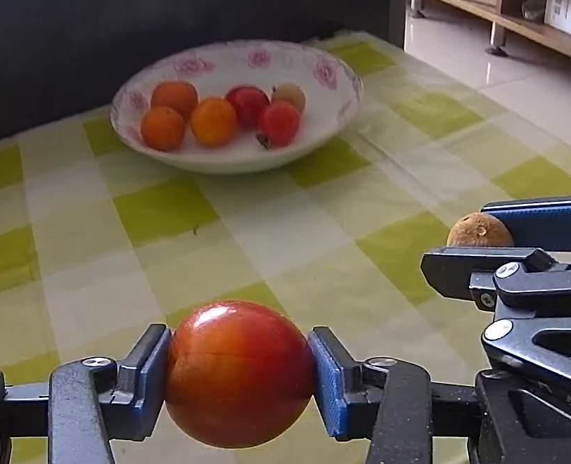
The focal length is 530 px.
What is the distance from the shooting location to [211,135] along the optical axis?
0.355 meters

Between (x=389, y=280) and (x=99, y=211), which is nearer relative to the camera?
(x=389, y=280)

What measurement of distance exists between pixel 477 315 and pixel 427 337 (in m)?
0.031

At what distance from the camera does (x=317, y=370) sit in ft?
0.428

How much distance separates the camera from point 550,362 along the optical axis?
96 mm

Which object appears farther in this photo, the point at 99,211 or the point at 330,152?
the point at 330,152

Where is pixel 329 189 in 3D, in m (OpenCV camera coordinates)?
(0.028, -0.027, 0.336)

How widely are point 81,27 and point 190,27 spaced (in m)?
0.099

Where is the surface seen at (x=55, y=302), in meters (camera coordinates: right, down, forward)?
(-0.124, 0.039, 0.265)

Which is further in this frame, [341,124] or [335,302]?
[341,124]

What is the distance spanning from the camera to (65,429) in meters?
0.077

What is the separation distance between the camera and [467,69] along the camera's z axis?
4.248ft

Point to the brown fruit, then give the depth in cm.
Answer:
(481,231), 17.4 cm

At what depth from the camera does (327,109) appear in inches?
15.16

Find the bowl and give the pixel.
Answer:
[337,93]

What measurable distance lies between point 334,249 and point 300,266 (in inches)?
0.90

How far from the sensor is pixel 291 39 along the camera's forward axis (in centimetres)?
49.7

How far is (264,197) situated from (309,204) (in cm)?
2.9

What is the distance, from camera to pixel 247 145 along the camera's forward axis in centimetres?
36.2
